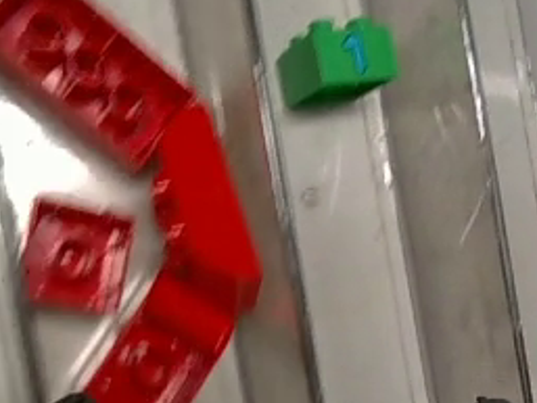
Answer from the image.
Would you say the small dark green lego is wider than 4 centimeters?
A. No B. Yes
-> A. No
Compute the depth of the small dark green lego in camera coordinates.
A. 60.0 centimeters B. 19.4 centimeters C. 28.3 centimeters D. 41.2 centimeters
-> C. 28.3 centimeters
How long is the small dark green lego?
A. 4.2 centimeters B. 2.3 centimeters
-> A. 4.2 centimeters
